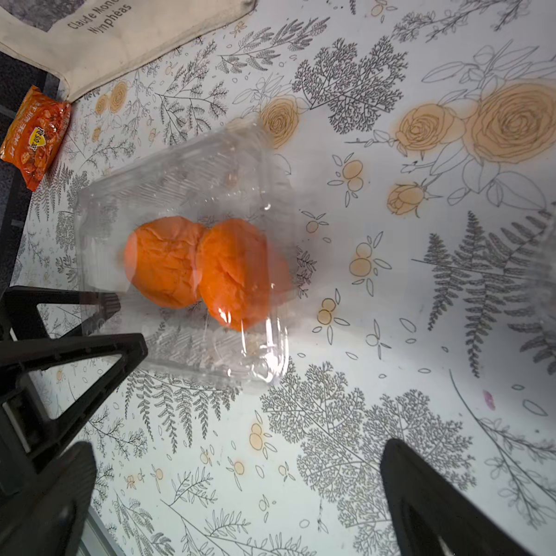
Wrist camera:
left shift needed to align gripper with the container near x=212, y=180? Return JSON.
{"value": true}

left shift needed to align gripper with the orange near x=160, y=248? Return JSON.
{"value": true}

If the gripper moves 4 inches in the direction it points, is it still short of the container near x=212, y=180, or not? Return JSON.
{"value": true}

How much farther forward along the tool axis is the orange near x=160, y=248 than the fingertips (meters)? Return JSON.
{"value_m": 0.151}

